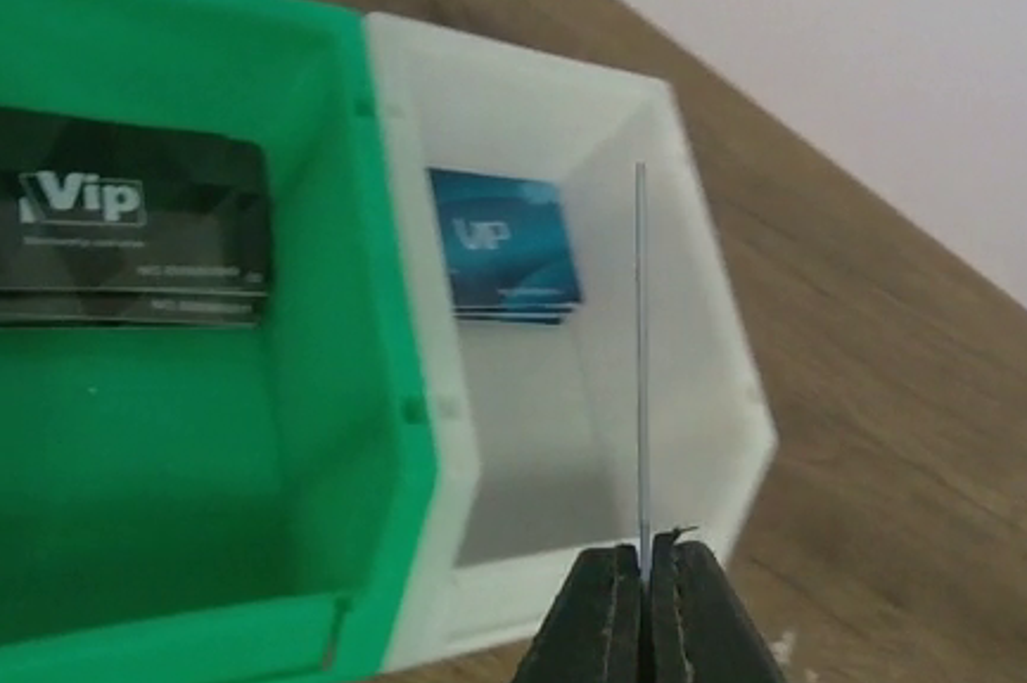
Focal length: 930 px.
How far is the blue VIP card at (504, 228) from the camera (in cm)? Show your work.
Physical size: about 5.8 cm
Edges: (495, 177), (522, 321)
Apparent size = sqrt((522 - 495)^2 + (321 - 177)^2) = 147 px
Distance from the camera = focal length * physical size / apparent size = 930 * 5.8 / 147 = 36.7 cm
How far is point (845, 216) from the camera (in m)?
0.54
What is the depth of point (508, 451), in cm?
33.2
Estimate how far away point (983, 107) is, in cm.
50.6
